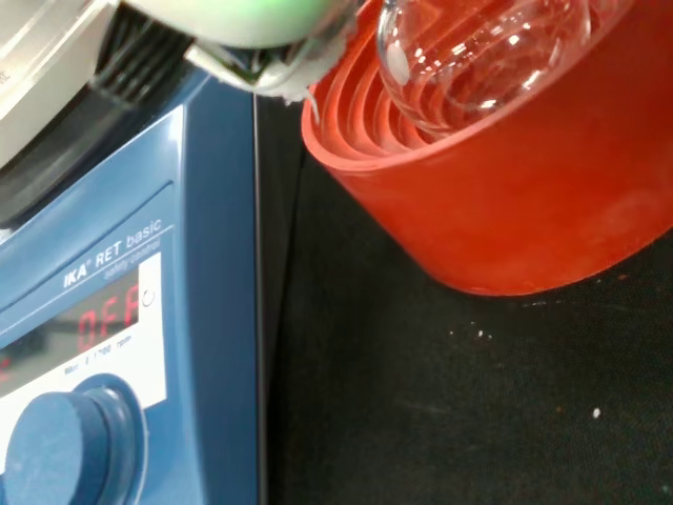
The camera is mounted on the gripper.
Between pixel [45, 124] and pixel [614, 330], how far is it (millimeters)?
It comes to 179 mm.
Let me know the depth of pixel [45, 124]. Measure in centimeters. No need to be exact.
I'd say 21 cm.
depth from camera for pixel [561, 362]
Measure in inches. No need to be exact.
Estimated at 5 in.
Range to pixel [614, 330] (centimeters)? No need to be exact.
Estimated at 13 cm.
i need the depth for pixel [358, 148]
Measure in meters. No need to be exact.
Depth: 0.16 m.
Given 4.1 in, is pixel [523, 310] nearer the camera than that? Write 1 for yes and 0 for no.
0
